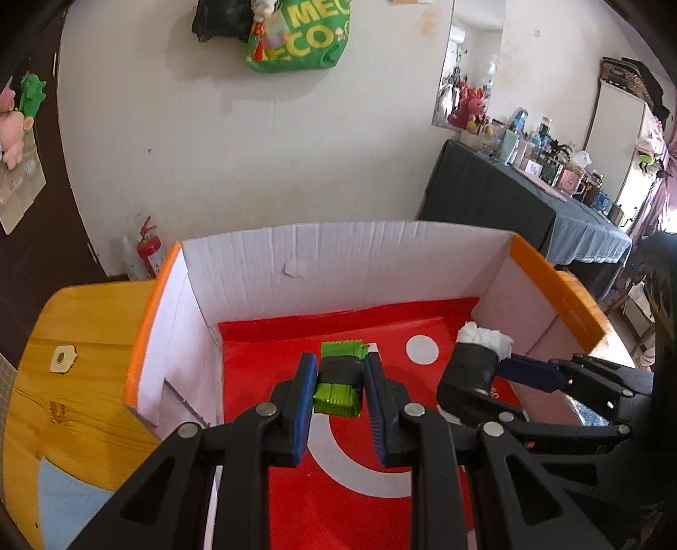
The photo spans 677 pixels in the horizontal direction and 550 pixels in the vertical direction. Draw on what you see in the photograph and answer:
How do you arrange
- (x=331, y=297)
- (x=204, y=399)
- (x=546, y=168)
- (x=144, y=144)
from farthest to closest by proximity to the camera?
1. (x=546, y=168)
2. (x=144, y=144)
3. (x=331, y=297)
4. (x=204, y=399)

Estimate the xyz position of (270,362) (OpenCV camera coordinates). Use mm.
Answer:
(-57, 72, 206)

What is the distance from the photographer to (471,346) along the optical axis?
0.466 feet

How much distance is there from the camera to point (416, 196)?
4.090ft

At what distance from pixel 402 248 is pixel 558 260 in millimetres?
894

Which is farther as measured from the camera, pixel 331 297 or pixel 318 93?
pixel 318 93

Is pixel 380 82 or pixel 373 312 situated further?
pixel 380 82

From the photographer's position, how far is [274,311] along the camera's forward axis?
0.676 feet

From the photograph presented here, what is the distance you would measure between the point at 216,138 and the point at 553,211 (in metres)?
1.202

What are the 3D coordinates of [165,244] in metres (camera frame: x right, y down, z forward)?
(-0.867, -0.165, 1.111)

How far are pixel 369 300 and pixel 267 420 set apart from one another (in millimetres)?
162

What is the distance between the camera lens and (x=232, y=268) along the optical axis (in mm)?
172

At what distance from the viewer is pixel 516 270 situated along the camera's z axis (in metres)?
0.205

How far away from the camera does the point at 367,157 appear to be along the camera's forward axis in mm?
1063

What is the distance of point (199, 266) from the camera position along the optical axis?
161 millimetres

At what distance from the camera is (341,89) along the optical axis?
2.775 ft

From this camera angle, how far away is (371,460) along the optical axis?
15.1 centimetres

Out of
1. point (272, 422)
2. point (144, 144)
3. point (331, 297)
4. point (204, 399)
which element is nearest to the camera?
point (272, 422)

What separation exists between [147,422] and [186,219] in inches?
47.87

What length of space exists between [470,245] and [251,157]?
3.271ft

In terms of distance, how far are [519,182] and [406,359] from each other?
81.8 centimetres

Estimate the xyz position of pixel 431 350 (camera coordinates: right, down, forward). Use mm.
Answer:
(87, 70, 230)

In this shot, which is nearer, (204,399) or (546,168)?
(204,399)
